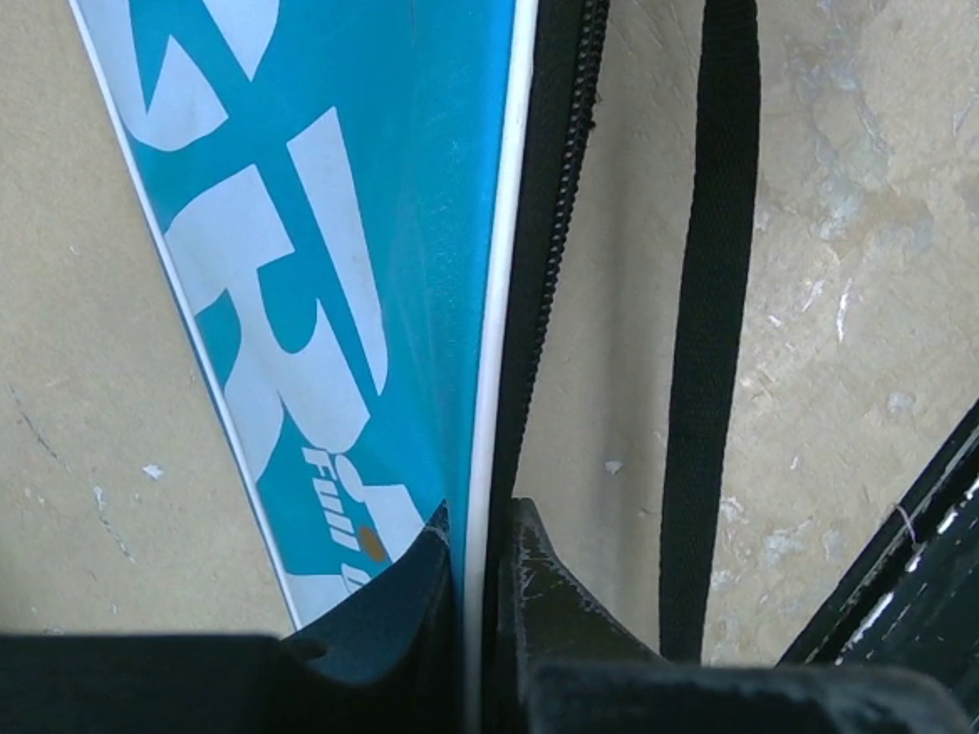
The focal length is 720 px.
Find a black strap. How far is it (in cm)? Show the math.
Pixel: (728, 84)
Edges: (678, 319), (740, 325)
Size in the image = √((740 - 678)² + (325 - 319)²) = 62 px
Real size ≈ 2.3 cm
Distance = focal length · real size / size in the image = 720 · 2.3 / 62 = 26.7 cm
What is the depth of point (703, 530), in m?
0.267
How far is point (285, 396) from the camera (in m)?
0.219
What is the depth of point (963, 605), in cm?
27.1
